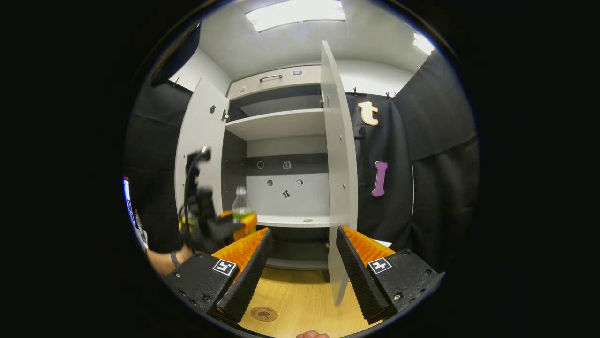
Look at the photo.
1. Which of the spot at pixel (206, 96) and the spot at pixel (301, 180) is at the front, depth-wise?
spot at pixel (206, 96)
2. Would the spot at pixel (316, 250) be more than 20 cm from the camera in this shot? (yes/no)
yes
3. Which is closest to the camera between the spot at pixel (401, 212) and the spot at pixel (203, 262)?
spot at pixel (203, 262)
4. Camera-to-spot at pixel (413, 210) range in cm? Round it. Digits only.
81
5. Please report the distance between the lens and the spot at pixel (397, 96). Report lengths in cm. Round it. Digits only.
76
6. Tell me the distance between the spot at pixel (203, 262) and the spot at pixel (206, 96). Report lengths in cm. Round it. Digits only.
62
7. How much is the distance from the spot at pixel (397, 96) to the spot at pixel (301, 180) in cm? Round it. Digits only.
120
